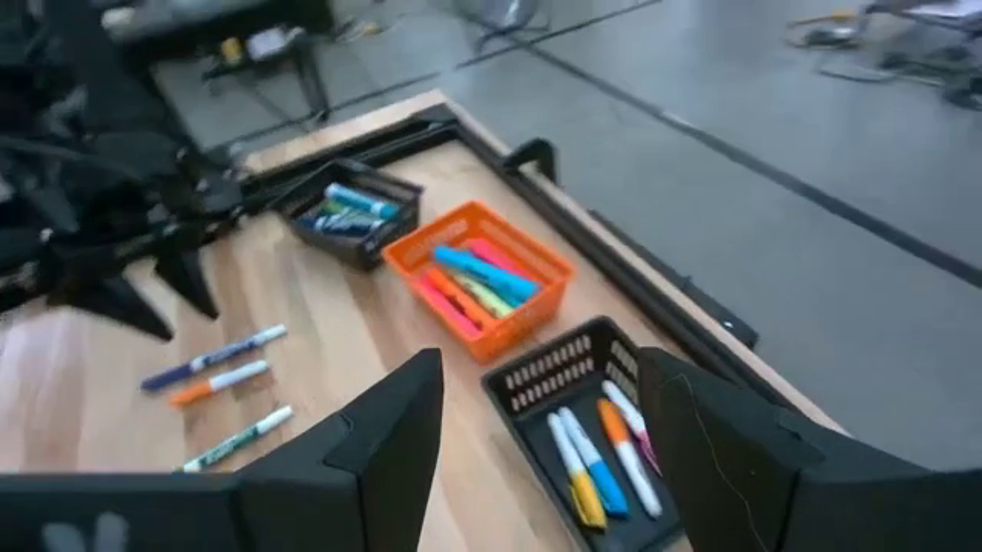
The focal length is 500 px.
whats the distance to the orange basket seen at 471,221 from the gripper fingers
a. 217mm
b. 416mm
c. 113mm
b
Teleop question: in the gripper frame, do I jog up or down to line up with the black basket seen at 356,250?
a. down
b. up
a
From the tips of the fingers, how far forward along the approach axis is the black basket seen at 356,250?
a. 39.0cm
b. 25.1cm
a
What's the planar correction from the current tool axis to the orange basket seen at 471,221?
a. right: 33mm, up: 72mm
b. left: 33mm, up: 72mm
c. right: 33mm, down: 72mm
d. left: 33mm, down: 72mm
d
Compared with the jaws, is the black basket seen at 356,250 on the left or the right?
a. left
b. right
a
